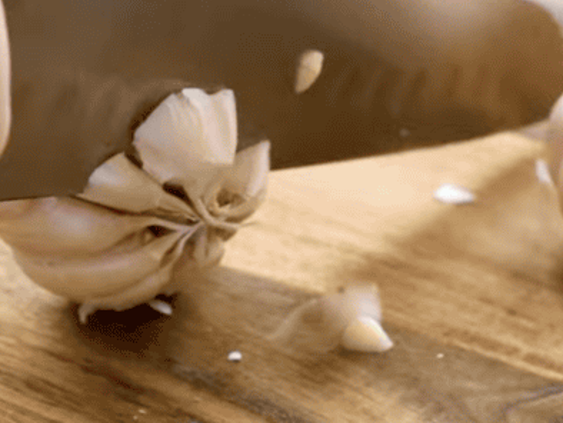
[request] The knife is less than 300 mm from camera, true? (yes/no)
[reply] no
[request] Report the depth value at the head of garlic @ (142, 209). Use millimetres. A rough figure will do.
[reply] 379 mm
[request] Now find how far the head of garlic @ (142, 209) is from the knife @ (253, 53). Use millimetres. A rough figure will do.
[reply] 39 mm
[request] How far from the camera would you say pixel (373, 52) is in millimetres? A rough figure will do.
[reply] 397 mm
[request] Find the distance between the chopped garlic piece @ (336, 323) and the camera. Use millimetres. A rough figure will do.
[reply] 395 mm
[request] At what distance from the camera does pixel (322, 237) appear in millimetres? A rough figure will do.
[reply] 428 mm
